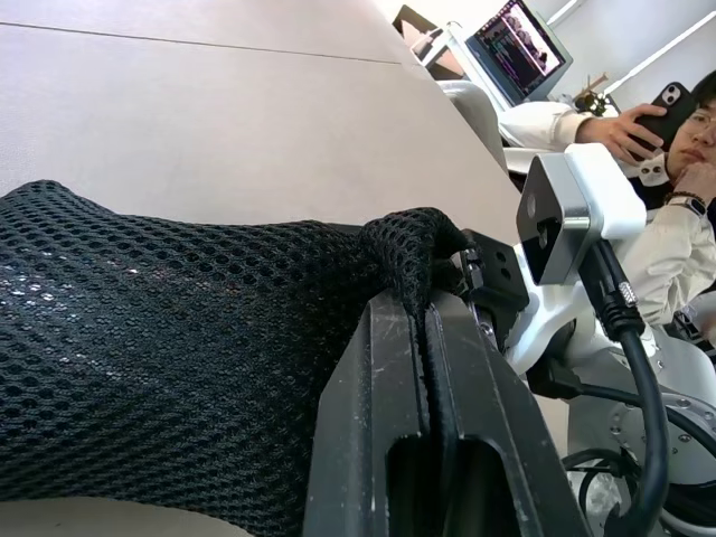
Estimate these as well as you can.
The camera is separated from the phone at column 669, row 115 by 874 millimetres.
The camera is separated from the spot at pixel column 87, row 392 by 100 millimetres.
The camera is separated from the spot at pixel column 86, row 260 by 108 millimetres.
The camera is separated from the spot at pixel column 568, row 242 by 140 millimetres.
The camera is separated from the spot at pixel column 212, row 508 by 103 millimetres.
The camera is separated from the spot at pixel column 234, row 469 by 95 millimetres.
